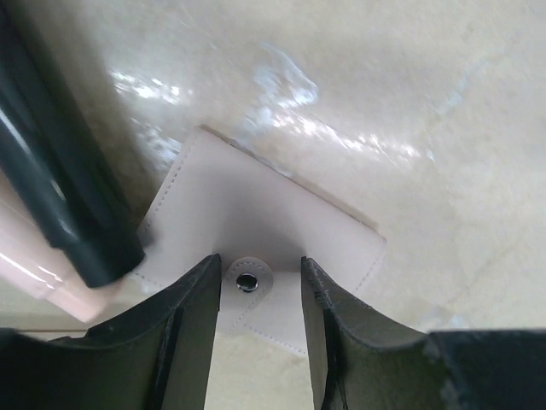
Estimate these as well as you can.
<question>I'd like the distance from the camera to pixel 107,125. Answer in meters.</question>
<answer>It's roughly 0.140 meters from the lens.</answer>
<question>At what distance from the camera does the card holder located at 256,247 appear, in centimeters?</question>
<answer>Maybe 15.9 centimeters.</answer>
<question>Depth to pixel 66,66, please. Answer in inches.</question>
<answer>Looks like 5.2 inches.</answer>
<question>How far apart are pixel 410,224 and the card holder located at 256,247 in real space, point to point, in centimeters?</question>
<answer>They're about 8.0 centimeters apart.</answer>
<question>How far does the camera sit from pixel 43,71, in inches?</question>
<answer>4.2 inches, roughly.</answer>
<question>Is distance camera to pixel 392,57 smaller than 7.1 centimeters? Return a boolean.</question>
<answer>False</answer>
